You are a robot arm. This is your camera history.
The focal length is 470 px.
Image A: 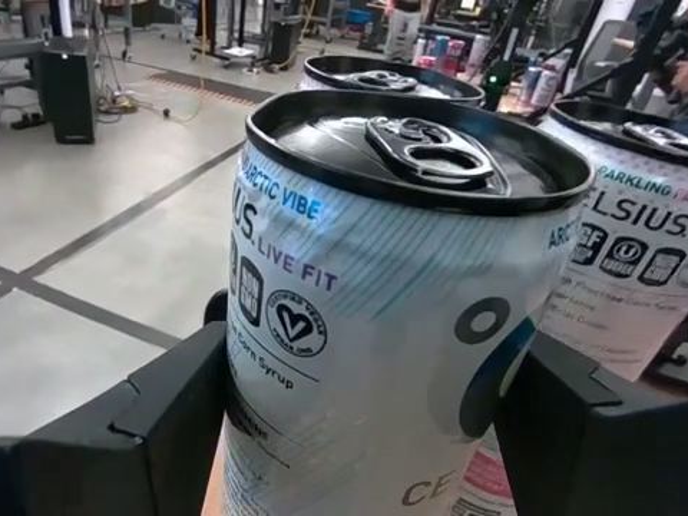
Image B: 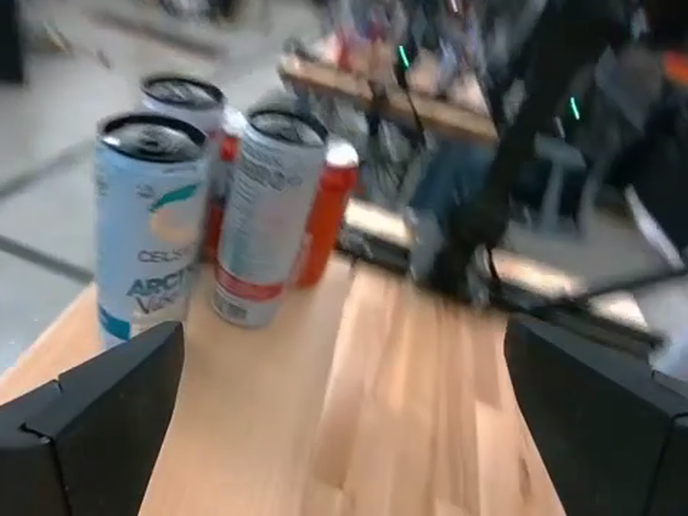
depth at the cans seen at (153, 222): 23 cm
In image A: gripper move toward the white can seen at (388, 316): 0 cm to the right, then 3 cm up, then 4 cm back
